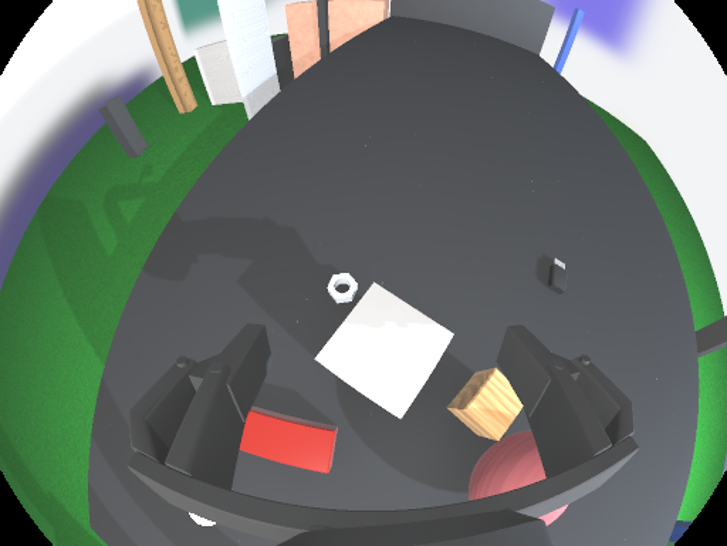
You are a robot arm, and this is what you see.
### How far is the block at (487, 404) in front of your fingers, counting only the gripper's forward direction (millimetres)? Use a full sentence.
Moving straight along its axis, the tool tip reaches the level of the block at (487, 404) after 9 millimetres.

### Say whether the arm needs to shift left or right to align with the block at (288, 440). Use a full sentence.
From the hand's current position, the block at (288, 440) is to the left.

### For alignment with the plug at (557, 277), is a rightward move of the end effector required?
Yes

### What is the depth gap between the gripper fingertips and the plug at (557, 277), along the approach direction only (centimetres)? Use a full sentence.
Projected onto the approach axis, the distance from the fingertips to the plug at (557, 277) comes to 10 centimetres.

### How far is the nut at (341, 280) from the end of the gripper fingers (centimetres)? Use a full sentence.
Distance from the claw tips to the nut at (341, 280) is estimated at 10 centimetres.

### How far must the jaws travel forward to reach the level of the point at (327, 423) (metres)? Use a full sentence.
The forward distance from the fingertips along the gripper's axis to the point at (327, 423) is 0.02 metres.

